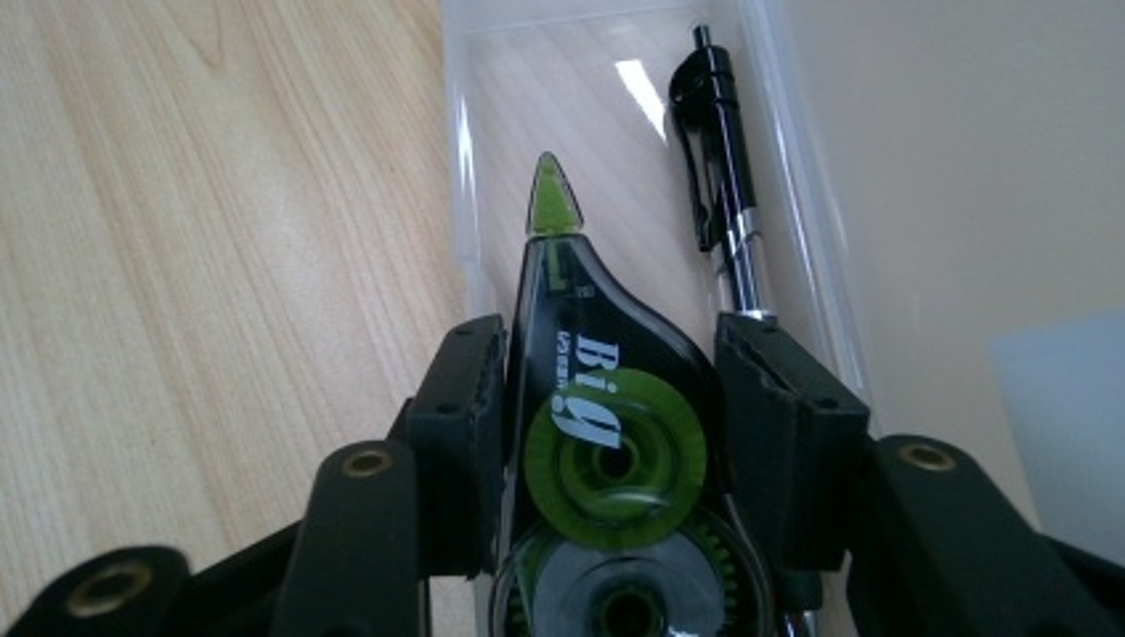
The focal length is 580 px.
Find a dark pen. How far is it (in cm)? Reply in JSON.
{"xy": [701, 88], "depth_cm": 13.9}
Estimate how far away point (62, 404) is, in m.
0.137
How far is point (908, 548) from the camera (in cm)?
5.6
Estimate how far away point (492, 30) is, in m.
0.157
